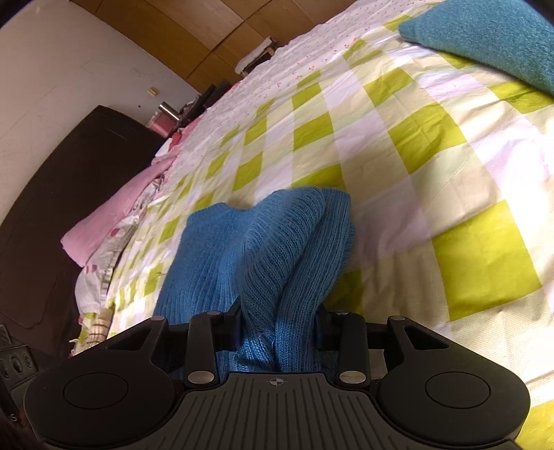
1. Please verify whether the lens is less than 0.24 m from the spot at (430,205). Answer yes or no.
yes
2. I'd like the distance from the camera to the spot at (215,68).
The camera is 1.963 m from the spot at (215,68).
